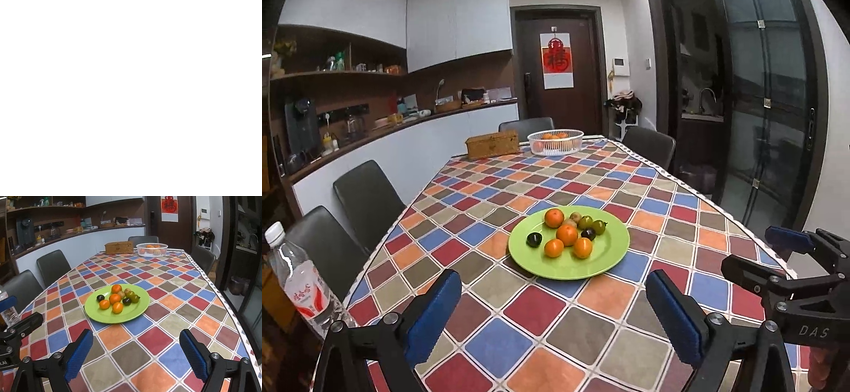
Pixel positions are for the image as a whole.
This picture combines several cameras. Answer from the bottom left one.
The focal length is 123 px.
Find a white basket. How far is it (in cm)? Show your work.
Pixel: (152, 249)
Opposite edges: (137, 250), (167, 250)
Span in pixels = 167 - 137 = 30 px
Physical span ≈ 23.4 cm
Distance from the camera = focal length · physical span / span in pixels = 123 · 23.4 / 30 = 95.9 cm
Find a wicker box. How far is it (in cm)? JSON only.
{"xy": [119, 247], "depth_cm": 101.9}
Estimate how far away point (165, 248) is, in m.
0.882
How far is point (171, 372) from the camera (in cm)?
20.7
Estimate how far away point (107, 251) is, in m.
1.044
